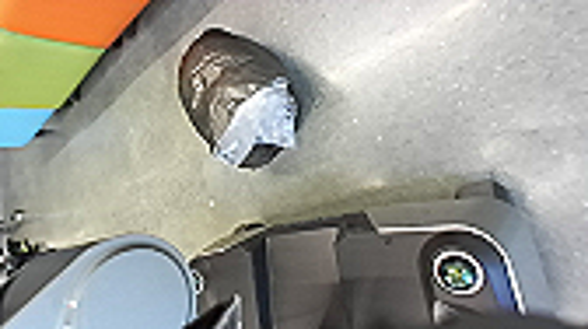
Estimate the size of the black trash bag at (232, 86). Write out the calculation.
Real size ≈ 35.1 cm
Edges: (199, 36), (277, 153)
Size in the image = √((277 − 199)² + (153 − 36)²) = 141 px
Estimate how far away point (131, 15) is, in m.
1.07
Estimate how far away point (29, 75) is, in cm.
118.5
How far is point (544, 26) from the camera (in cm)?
53.8
